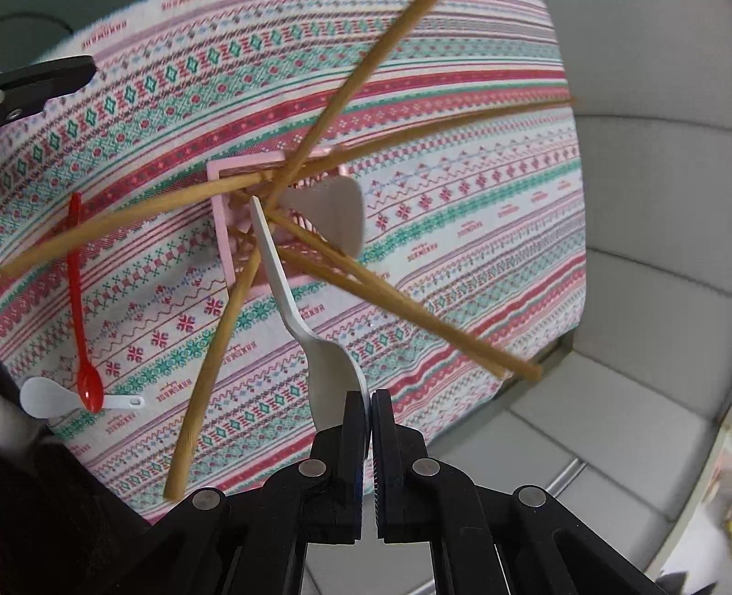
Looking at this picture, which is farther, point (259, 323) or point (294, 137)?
point (259, 323)

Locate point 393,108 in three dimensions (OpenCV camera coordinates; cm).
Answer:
(2.8, -17.8, 25.6)

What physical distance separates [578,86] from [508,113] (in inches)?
22.84

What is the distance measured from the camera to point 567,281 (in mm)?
467

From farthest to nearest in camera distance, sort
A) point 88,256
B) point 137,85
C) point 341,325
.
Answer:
point 341,325
point 88,256
point 137,85

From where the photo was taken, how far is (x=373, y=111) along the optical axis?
0.819ft

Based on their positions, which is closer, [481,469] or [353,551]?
[353,551]

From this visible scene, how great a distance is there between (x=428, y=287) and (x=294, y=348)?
0.15 meters

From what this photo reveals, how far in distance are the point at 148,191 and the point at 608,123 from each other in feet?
3.04

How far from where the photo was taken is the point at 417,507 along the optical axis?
0.06m

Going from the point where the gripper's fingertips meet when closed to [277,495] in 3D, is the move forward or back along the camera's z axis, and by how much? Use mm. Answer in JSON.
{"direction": "back", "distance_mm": 69}

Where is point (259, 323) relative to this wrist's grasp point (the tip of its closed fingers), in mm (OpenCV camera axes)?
(-90, -21, 140)

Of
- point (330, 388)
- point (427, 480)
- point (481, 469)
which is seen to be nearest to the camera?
point (427, 480)

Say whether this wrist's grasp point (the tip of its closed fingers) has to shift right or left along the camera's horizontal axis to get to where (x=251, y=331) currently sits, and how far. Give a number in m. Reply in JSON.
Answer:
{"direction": "left", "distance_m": 0.097}

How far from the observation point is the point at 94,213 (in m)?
0.18

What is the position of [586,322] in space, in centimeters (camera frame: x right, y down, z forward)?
(74.0, 5.9, 89.4)

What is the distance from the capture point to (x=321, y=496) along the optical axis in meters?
0.07

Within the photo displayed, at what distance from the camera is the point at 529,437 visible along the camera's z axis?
83.1cm

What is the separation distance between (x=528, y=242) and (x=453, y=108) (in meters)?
0.20

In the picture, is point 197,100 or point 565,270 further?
point 565,270

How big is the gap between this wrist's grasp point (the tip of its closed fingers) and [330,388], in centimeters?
1.6

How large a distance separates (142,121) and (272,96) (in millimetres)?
104

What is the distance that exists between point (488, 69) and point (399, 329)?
0.32 metres

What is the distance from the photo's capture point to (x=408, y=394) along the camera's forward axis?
37.7cm

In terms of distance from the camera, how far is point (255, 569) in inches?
1.59

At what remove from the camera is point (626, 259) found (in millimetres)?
676

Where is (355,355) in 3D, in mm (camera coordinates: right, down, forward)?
(-7, 51, 324)
